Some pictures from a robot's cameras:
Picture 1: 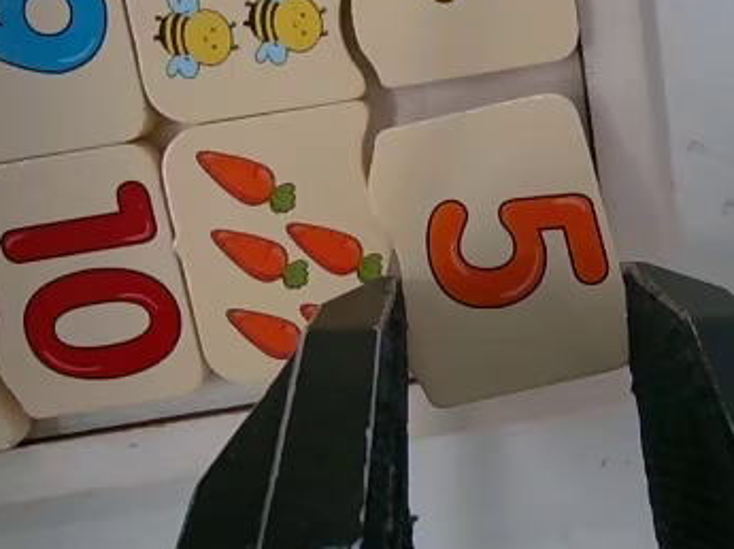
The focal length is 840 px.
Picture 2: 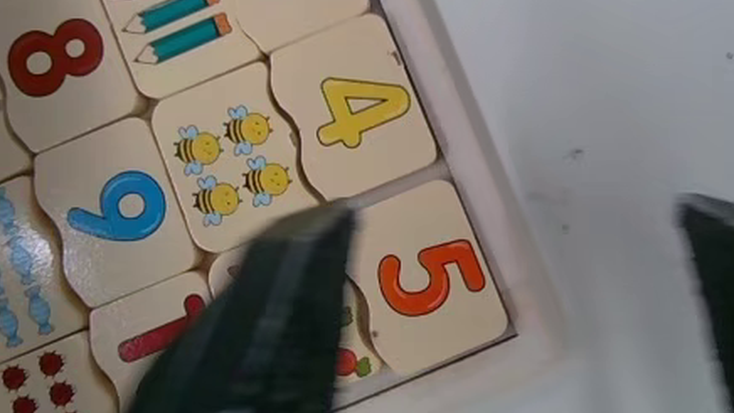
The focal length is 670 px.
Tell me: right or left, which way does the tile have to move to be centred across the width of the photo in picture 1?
left
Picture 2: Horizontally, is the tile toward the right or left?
left
